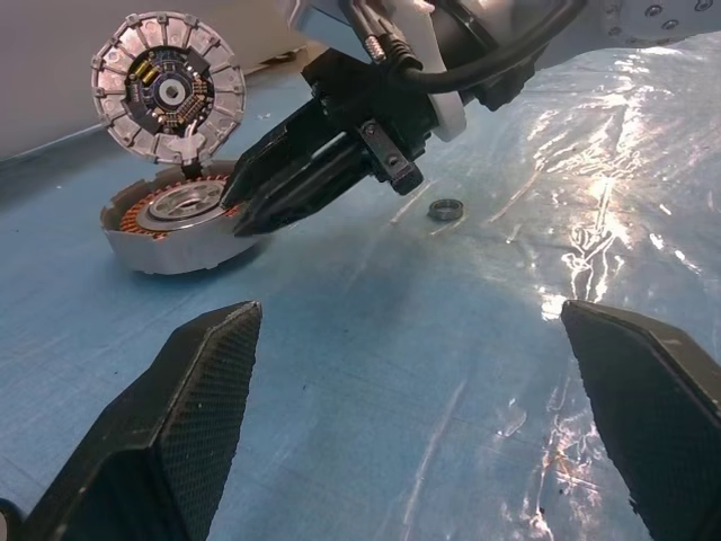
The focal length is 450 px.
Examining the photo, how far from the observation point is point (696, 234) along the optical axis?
22.3 cm

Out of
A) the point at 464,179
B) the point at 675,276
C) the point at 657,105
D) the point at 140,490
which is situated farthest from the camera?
the point at 657,105

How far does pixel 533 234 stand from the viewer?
9.40 inches

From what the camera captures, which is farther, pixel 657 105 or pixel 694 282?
pixel 657 105

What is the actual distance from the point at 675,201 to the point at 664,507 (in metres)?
0.236

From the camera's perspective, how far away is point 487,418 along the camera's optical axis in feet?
0.503

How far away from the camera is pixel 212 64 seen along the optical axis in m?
0.247

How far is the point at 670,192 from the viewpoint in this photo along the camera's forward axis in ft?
0.847

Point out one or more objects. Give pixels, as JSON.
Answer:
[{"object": "small dark ring", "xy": [447, 209]}]

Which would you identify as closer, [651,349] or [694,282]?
[651,349]

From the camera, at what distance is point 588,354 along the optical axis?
0.093 metres

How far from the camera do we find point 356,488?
0.454ft

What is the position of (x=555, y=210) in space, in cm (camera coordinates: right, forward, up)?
(11.2, 25.6, 3.7)

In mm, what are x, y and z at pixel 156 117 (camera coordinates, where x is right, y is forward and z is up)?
(-115, 248, 88)

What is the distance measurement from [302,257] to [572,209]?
157 millimetres

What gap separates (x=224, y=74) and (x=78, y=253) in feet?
0.470

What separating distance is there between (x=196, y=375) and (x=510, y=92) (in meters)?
0.190

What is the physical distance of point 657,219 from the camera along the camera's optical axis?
0.779 feet
